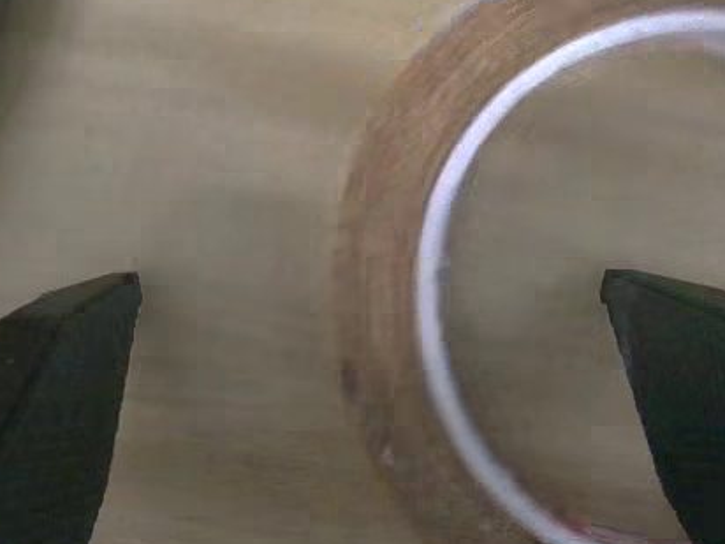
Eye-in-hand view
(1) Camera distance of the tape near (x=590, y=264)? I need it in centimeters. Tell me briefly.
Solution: I'd say 10.7 cm.
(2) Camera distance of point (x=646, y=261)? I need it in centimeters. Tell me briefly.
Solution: I'd say 10.8 cm.
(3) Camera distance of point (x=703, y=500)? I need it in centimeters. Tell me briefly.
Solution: I'd say 8.4 cm.
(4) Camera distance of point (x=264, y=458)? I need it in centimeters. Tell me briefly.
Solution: I'd say 10.4 cm.
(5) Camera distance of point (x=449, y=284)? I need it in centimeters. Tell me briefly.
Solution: I'd say 10.5 cm.
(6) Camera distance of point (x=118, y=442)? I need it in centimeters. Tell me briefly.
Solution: I'd say 10.3 cm.
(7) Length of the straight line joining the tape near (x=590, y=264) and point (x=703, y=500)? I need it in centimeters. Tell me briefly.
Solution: Roughly 3.6 cm.
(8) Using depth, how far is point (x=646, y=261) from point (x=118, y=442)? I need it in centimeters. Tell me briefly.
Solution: roughly 8.4 cm
